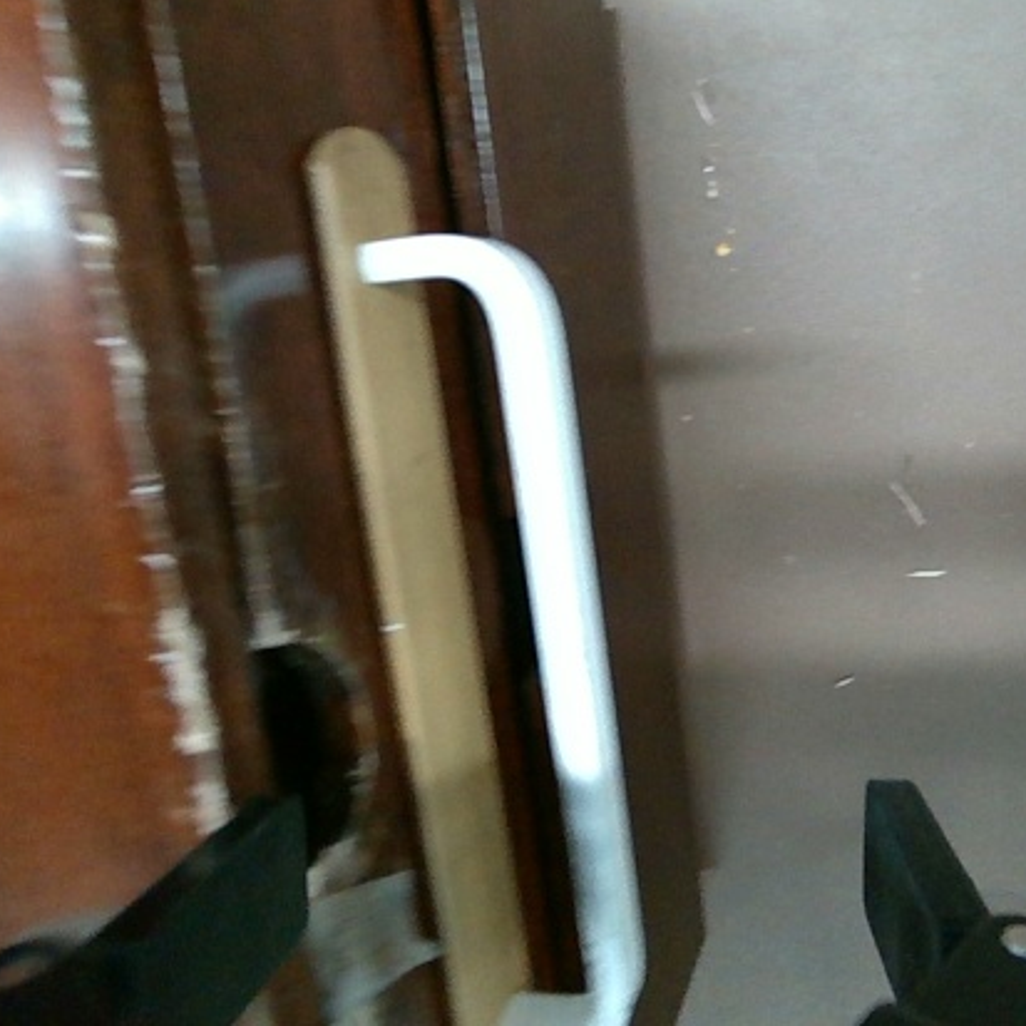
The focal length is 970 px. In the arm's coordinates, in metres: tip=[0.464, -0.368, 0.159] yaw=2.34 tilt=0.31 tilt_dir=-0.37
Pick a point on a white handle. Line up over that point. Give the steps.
White handle: pixel (513, 291)
Spot straight below the gripper: (609, 760)
Error right in the picture ≈ -0.016 m
Error up in the picture ≈ 0.086 m
Picture right, in the arm's axes = (cos(yaw), sin(yaw)) = (cos(2.34), sin(2.34)) = (-0.696, 0.718)
Picture up, in the arm's axes = (-sin(yaw), cos(yaw)) = (-0.718, -0.696)
Move = error right × picture right + error up × picture up = -0.016 × (-0.696, 0.718) + 0.086 × (-0.718, -0.696) = (-0.051, -0.071) m
Target = tip + move = (0.464, -0.368) + (-0.051, -0.071) = (0.413, -0.439) m
Length of the move = √((-0.051)² + (-0.071)²) = 0.087 m
Lined up before moving (within 0.02 m)? 0.087 ≥ 0.02, so no
